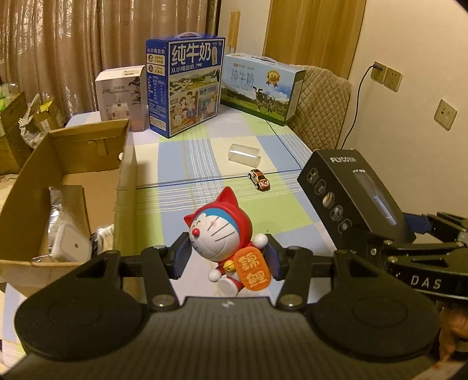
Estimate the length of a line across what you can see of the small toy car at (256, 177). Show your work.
Actual size ≈ 6.3 cm
Edge pixels: (251, 169), (266, 191)
Apparent size = √((266 − 251)² + (191 − 169)²) = 27 px
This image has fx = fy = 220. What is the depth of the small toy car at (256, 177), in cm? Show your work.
Distance = focal length × actual size ÷ apparent size = 220 × 6.3 ÷ 27 = 51.3 cm
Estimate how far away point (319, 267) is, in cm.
8.8
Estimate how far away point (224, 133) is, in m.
0.65
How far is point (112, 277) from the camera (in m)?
0.07
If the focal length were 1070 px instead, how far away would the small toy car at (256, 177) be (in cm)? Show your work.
Distance = focal length × actual size ÷ apparent size = 1070 × 6.3 ÷ 27 = 249.7 cm
